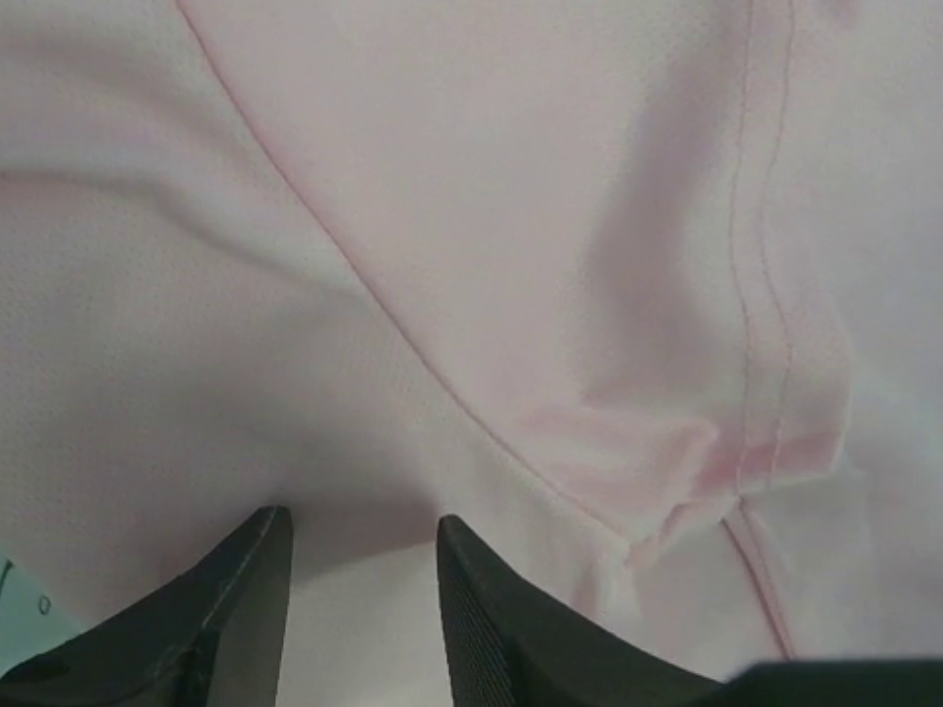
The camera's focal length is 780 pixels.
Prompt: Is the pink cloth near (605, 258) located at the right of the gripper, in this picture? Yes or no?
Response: Yes.

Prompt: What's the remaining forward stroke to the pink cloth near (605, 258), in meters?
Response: 0.05 meters.

